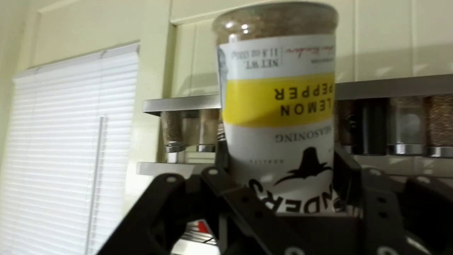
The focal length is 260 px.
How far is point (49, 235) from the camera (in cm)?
82.9
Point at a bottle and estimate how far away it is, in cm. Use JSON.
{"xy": [279, 106], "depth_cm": 12.4}
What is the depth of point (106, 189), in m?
0.753
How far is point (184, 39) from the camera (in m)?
0.607
